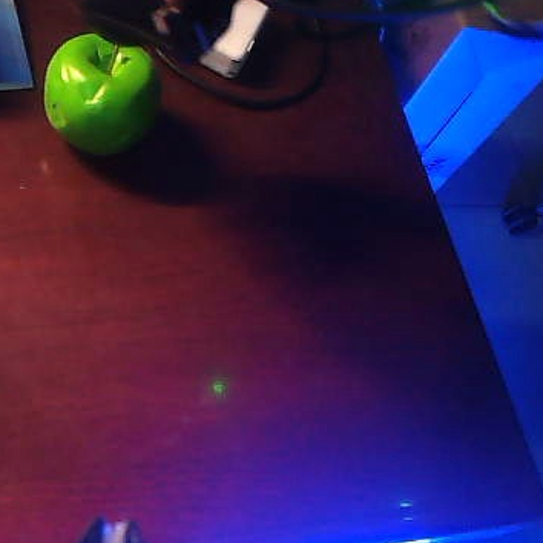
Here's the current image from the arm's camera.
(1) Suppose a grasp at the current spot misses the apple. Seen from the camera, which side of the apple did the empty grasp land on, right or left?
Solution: Right.
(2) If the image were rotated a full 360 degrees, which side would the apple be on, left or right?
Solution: Left.
